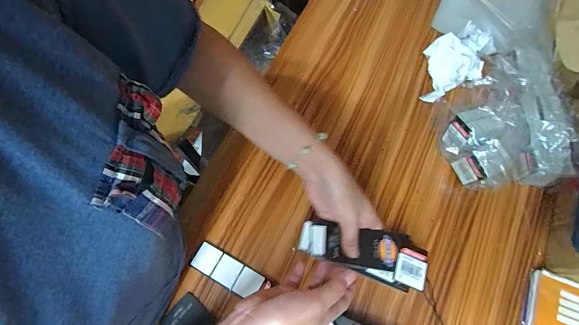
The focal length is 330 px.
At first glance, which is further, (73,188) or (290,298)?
(290,298)

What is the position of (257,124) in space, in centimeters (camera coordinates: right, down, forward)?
(-3.4, -4.0, 34.8)

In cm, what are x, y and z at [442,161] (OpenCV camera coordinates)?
(22.4, -0.2, 47.8)

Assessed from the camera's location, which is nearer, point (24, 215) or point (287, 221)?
point (24, 215)

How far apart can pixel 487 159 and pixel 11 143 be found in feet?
1.529

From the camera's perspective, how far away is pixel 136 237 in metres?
0.220

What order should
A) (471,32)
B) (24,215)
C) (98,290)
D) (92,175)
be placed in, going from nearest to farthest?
(24,215), (92,175), (98,290), (471,32)

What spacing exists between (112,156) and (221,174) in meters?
0.302

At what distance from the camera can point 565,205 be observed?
1.430 ft

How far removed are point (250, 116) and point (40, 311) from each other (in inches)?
9.21

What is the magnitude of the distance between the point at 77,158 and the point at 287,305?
0.656 feet

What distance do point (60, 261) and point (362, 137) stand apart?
0.416 m

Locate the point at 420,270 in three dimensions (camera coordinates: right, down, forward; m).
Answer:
(0.153, 0.126, 0.379)

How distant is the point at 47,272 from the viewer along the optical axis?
0.175 m

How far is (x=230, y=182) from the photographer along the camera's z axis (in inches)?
19.21

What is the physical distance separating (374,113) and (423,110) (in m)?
0.074

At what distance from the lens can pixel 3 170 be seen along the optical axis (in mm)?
150

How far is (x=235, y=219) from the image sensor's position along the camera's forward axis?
0.467m

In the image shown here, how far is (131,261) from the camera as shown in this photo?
0.225 m

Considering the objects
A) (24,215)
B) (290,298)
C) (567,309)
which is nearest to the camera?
(24,215)

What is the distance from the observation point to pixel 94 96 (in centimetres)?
18.3

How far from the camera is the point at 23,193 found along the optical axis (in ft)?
0.520

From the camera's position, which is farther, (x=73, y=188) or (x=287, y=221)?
(x=287, y=221)
